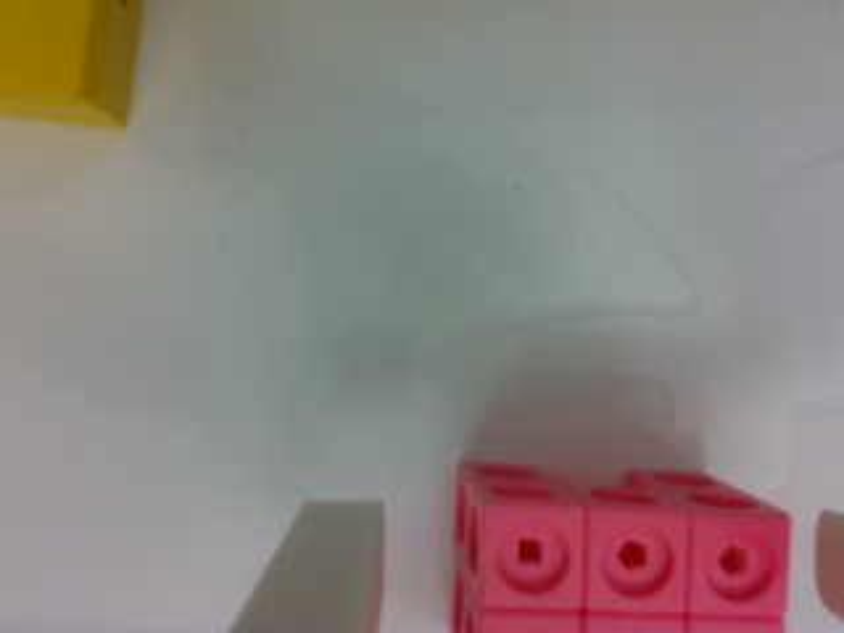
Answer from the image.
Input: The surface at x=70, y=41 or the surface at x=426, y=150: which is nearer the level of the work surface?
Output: The surface at x=426, y=150 is lower.
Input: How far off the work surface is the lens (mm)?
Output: It's 189 mm up.
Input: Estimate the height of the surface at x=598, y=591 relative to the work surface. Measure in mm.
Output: Its height is 40 mm.
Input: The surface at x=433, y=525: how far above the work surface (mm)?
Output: It's 0 mm up.
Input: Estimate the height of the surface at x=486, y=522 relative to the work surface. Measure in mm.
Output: It's 38 mm up.
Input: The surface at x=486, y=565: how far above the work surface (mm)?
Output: Its height is 39 mm.
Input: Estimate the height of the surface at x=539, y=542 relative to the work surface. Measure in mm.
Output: It's 37 mm up.
